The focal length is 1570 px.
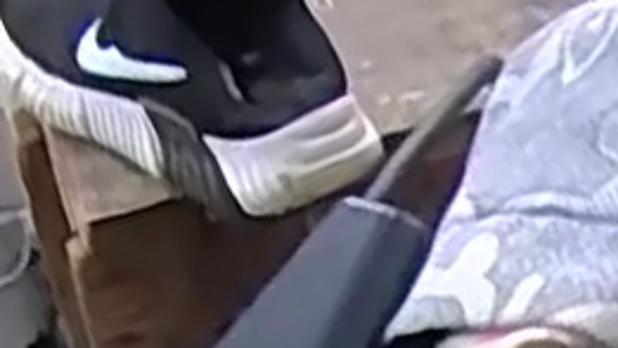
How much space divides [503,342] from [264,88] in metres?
0.497

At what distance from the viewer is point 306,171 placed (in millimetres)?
693

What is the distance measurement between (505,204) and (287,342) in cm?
4.3

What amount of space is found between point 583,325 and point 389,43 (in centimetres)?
59.6

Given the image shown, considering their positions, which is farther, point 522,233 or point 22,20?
point 22,20

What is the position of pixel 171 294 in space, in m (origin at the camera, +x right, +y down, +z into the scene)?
(-0.068, 0.060, 0.778)

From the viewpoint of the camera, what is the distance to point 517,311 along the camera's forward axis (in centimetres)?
23.4

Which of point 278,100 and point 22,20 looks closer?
point 278,100

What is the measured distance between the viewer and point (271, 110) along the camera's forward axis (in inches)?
27.67

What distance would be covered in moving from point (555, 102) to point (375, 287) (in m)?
0.044

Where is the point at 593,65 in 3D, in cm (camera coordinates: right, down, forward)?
(4.8, -1.9, 26.8)

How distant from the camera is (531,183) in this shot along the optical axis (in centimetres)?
26.0

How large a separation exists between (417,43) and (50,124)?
193 millimetres

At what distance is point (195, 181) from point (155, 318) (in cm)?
11.2

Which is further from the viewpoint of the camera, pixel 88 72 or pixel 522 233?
pixel 88 72

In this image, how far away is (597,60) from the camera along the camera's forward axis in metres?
0.267

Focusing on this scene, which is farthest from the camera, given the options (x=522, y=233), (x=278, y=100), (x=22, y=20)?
(x=22, y=20)

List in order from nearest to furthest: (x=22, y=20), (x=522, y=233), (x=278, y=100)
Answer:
(x=522, y=233) → (x=278, y=100) → (x=22, y=20)

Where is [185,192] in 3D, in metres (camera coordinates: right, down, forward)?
(-0.057, 0.009, 0.729)

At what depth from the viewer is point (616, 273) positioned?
0.232 metres

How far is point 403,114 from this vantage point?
767 mm

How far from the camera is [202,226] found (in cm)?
75.5

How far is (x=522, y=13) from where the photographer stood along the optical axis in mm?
819
